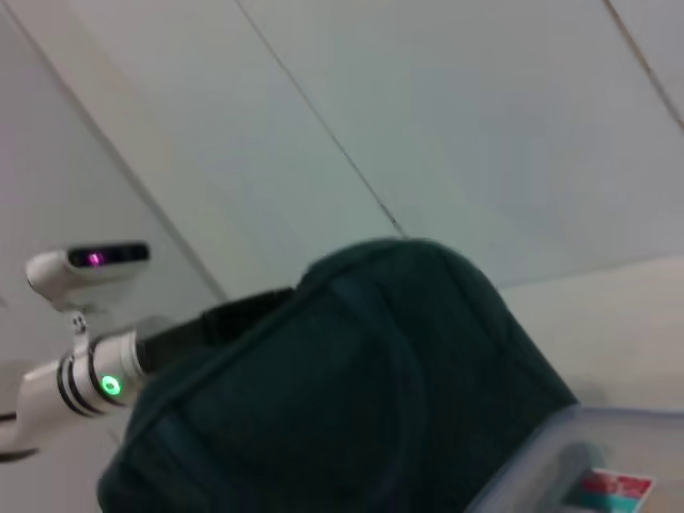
pixel [12, 57] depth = 1.34 m
sensor-to-pixel [144, 169] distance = 1.28 m
distance camera to pixel [154, 217] = 1.40 m
pixel [139, 213] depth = 1.39 m
nearest pick (pixel [47, 65], pixel [193, 138]) = Pixel [193, 138]
